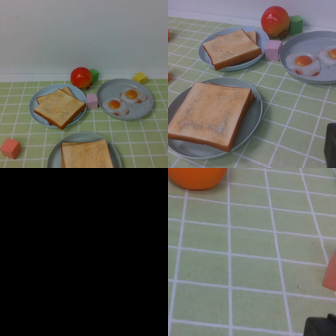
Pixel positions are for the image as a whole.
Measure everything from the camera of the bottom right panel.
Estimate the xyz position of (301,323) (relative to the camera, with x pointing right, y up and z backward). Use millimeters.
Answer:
(38, -56, -262)

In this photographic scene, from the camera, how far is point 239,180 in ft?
1.29

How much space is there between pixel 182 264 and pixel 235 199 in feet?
0.39

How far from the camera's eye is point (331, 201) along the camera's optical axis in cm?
40.0

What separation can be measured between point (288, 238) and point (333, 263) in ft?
0.20

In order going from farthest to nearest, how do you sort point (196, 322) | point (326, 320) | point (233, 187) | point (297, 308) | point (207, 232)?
point (233, 187) > point (207, 232) > point (297, 308) > point (196, 322) > point (326, 320)

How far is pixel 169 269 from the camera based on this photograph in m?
0.27

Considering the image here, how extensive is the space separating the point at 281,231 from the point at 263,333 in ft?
0.41

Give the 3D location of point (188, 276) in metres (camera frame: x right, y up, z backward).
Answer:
(-0.053, -0.020, -0.269)

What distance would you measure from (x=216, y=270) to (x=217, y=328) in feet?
0.19

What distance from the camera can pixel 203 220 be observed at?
12.81 inches

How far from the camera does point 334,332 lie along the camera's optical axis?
10.3 cm

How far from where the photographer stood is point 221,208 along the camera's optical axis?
34.6cm

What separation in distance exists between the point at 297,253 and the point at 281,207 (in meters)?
0.07

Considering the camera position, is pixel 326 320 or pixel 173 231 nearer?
pixel 326 320

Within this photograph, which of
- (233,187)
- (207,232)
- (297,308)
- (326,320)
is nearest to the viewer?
(326,320)

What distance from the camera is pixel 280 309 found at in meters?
0.27

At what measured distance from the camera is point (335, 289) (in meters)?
0.29

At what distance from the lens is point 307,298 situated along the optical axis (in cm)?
28.2

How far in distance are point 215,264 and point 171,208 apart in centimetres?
8.5

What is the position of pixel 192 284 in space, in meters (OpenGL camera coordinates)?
(-0.048, -0.027, -0.263)

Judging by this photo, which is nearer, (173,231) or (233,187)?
(173,231)
